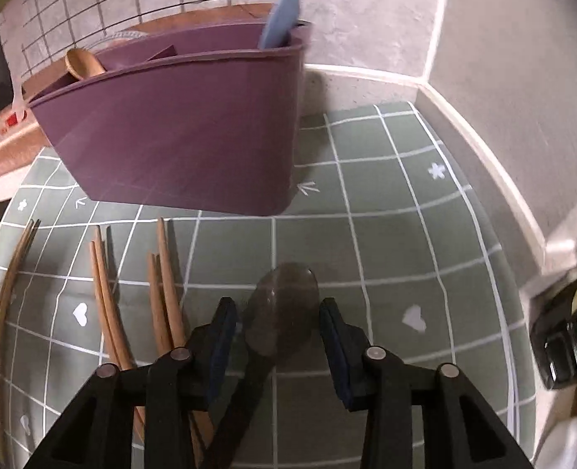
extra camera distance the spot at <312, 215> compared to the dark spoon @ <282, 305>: 4.1 cm.
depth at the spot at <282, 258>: 14.6 cm.
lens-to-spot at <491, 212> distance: 12.7 cm.
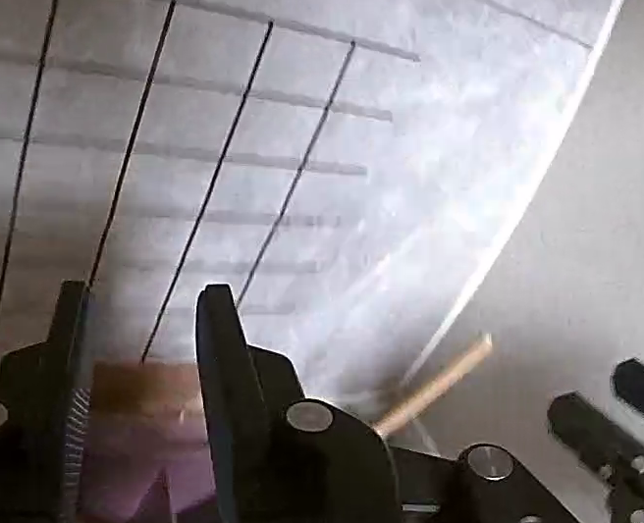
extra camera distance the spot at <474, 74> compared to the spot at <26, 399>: 20.3 cm.
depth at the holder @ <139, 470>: 28.7 cm.
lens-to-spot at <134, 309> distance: 28.1 cm.
